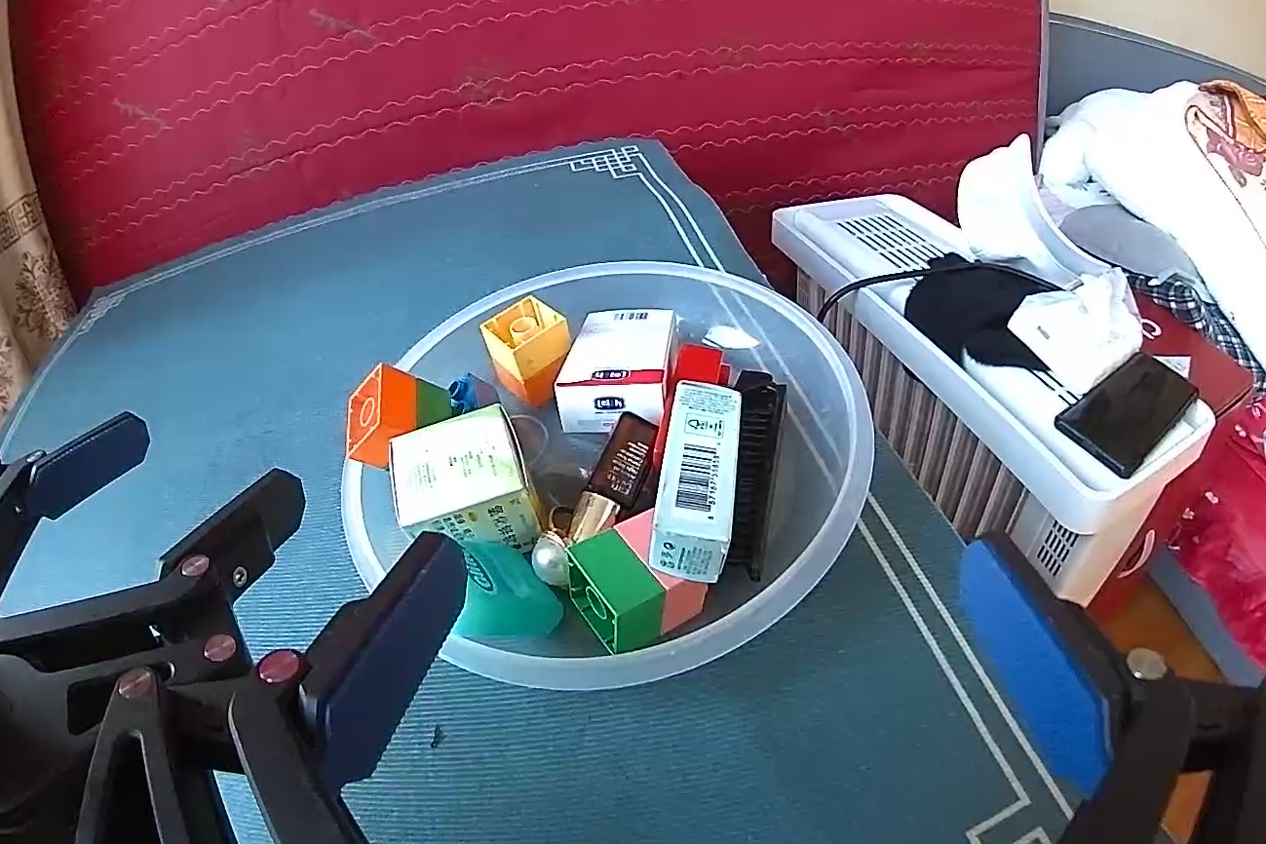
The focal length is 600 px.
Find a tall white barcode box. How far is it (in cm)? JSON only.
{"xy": [700, 470], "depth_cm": 18.9}
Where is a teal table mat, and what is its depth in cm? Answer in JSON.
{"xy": [627, 772], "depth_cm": 16.2}
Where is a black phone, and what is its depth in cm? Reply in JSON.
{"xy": [1126, 413], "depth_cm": 38.9}
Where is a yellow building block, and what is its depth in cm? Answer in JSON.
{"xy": [526, 333], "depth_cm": 27.1}
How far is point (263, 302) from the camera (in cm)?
40.3
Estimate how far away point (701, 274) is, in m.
0.311
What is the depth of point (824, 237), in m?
0.679
